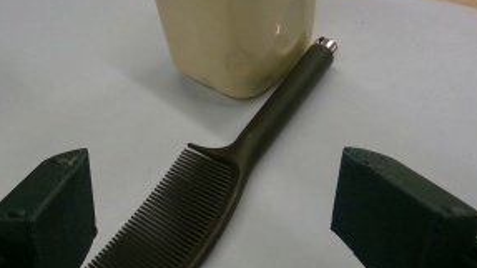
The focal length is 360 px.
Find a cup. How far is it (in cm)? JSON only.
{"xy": [236, 30], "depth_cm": 19.9}
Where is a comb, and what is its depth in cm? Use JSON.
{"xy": [186, 222], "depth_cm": 19.7}
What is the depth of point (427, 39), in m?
0.254
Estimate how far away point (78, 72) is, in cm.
30.4
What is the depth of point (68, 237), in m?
0.085
